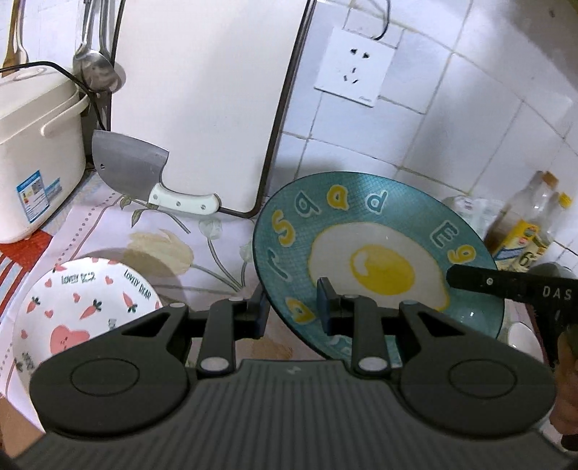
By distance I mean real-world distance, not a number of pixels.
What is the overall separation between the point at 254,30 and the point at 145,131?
0.710 ft

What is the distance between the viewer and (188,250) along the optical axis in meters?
0.345

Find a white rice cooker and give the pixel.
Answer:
(36, 145)

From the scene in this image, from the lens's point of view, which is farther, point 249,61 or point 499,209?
point 499,209

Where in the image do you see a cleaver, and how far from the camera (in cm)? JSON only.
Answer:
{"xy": [130, 166], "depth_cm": 36.7}

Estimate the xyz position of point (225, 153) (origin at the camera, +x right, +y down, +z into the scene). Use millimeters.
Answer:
(-92, -100, 362)

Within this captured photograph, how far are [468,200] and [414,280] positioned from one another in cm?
30.0

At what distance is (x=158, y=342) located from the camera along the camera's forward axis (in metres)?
0.066

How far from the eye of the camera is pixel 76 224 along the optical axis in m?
0.308

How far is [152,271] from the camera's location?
0.307 meters

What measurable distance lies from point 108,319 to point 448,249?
0.353 metres

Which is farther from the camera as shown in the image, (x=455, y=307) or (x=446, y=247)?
(x=446, y=247)

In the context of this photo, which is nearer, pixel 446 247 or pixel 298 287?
pixel 298 287

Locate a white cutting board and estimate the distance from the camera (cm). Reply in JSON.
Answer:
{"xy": [202, 101], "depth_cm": 32.3}

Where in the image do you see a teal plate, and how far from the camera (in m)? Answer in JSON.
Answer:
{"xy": [379, 253], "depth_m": 0.206}

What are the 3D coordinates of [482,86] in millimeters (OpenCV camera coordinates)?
(282, -205, 287)

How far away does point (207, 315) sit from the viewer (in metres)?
0.094

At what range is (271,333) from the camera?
0.293 meters

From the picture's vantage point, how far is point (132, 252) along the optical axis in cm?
31.5

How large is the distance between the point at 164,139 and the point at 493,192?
1.864 feet

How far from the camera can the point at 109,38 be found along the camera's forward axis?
0.862ft
